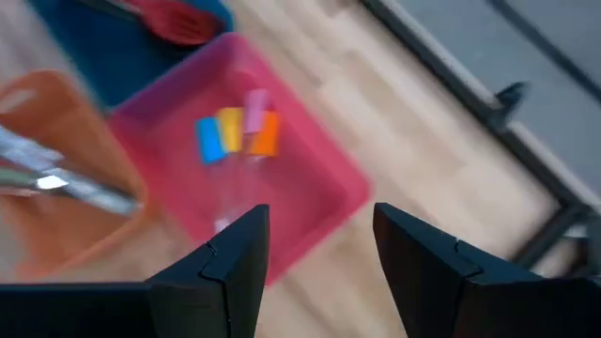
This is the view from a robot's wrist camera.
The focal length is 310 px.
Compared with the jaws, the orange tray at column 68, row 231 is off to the left.
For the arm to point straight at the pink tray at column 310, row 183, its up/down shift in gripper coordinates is 10 cm down.
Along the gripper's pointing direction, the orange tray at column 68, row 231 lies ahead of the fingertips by 22 cm.
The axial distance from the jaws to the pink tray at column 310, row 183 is 26 cm.
